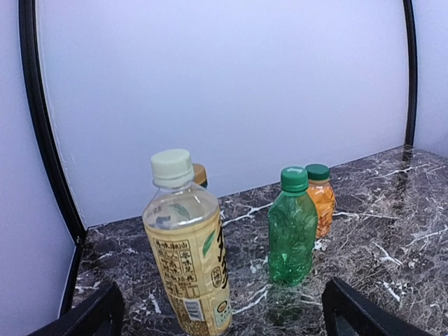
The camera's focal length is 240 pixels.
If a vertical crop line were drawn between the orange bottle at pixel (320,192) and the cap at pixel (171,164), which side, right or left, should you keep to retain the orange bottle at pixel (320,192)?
Right.
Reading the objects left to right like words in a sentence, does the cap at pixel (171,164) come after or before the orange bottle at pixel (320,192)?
Before.
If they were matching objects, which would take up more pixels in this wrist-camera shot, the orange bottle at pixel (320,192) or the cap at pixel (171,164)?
The cap.
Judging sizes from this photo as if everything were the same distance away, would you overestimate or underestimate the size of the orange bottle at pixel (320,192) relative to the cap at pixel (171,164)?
Underestimate.
